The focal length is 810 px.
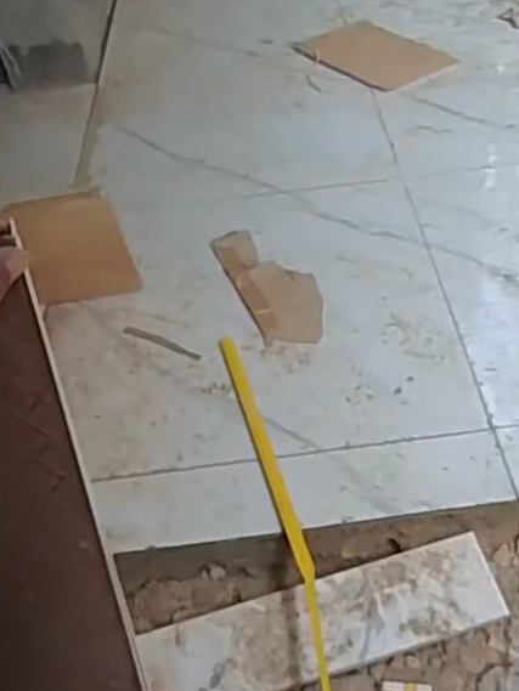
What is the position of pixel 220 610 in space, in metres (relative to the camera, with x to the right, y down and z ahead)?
(-0.036, 0.249, 0.783)

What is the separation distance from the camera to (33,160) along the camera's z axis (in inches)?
53.24

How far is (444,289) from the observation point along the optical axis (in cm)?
100.9

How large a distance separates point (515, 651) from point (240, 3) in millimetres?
1525

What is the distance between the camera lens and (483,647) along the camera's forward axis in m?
0.740

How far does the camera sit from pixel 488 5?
5.591 feet

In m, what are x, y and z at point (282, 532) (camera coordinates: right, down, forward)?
(0.022, 0.176, 0.776)

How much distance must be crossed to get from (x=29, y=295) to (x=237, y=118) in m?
1.052

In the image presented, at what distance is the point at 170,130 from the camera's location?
4.654 ft

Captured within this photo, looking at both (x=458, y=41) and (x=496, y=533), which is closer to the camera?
(x=496, y=533)

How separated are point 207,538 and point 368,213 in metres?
0.563

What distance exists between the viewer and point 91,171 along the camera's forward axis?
1.334m

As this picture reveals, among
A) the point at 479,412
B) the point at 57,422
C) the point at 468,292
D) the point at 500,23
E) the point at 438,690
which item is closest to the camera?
the point at 57,422

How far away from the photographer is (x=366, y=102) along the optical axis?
4.660 ft

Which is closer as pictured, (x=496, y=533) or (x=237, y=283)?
(x=496, y=533)

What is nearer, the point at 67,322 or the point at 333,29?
the point at 67,322

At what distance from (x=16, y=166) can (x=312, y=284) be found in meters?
0.574

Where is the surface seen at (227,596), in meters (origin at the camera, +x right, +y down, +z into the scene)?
(-0.030, 0.246, 0.813)

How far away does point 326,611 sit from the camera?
767mm

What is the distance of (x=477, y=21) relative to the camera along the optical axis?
1.648 metres

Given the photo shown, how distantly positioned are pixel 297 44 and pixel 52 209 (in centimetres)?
91.8

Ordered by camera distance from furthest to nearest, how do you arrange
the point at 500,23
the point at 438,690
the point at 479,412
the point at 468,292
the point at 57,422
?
the point at 500,23, the point at 468,292, the point at 479,412, the point at 438,690, the point at 57,422

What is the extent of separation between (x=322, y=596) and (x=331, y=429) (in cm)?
17.3
